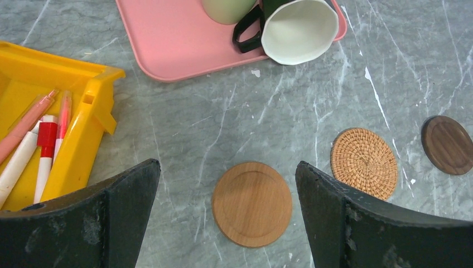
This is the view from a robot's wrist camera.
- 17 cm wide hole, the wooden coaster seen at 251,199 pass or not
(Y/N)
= Y
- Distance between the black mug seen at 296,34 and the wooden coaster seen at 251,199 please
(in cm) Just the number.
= 21.0
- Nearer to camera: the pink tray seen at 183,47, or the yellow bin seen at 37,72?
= yellow bin
